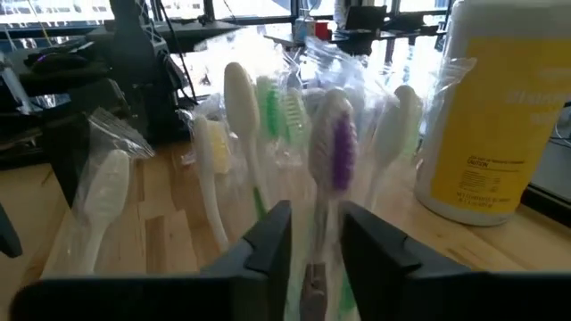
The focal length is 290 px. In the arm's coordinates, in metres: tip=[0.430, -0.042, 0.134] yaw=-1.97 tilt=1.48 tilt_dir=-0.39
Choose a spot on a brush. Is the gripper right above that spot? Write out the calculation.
Brush: pixel (211, 145)
Going straight down, the gripper lands: below the image
Offset right in the image ≈ -0.052 m
Offset up in the image ≈ 0.048 m
Image right, in the arm's axes = (cos(yaw), sin(yaw)) = (cos(-1.97), sin(-1.97)) = (-0.389, -0.921)
Image up, in the arm's axes = (-sin(yaw), cos(yaw)) = (0.921, -0.389)
Move = offset right · image right + offset up · image up = -0.052 · (-0.389, -0.921) + 0.048 · (0.921, -0.389) = (0.064, 0.029) m
Target = tip + move = (0.430, -0.042) + (0.064, 0.029) = (0.494, -0.013) m
Distance to move = √(0.064² + 0.029²) = 0.070 m
Lined up (within 0.02 m)? 0.070 ≥ 0.02, so no
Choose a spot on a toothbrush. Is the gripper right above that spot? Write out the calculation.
Toothbrush: pixel (105, 197)
Going straight down, the gripper lands: below the image
Offset right in the image ≈ -0.090 m
Offset up in the image ≈ 0.013 m
Image right, in the arm's axes = (cos(yaw), sin(yaw)) = (cos(-1.97), sin(-1.97)) = (-0.389, -0.921)
Image up, in the arm's axes = (-sin(yaw), cos(yaw)) = (0.921, -0.389)
Move = offset right · image right + offset up · image up = -0.090 · (-0.389, -0.921) + 0.013 · (0.921, -0.389) = (0.047, 0.078) m
Target = tip + move = (0.430, -0.042) + (0.047, 0.078) = (0.477, 0.036) m
Distance to move = √(0.047² + 0.078²) = 0.091 m
Lined up (within 0.02 m)? 0.091 ≥ 0.02, so no
